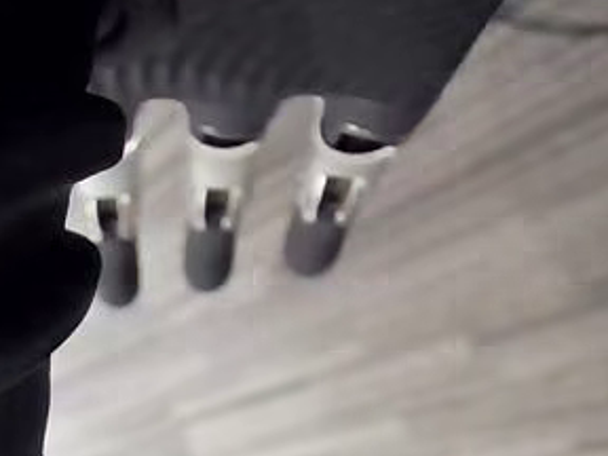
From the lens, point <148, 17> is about 7.4 centimetres away.
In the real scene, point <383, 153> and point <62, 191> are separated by 8.8 centimetres, point to point.
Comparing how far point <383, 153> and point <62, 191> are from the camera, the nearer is point <62, 191>.
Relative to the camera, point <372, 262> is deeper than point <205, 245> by 48.2 centimetres.
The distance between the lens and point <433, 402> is 67.1 centimetres.
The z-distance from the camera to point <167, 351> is 83.8 centimetres.
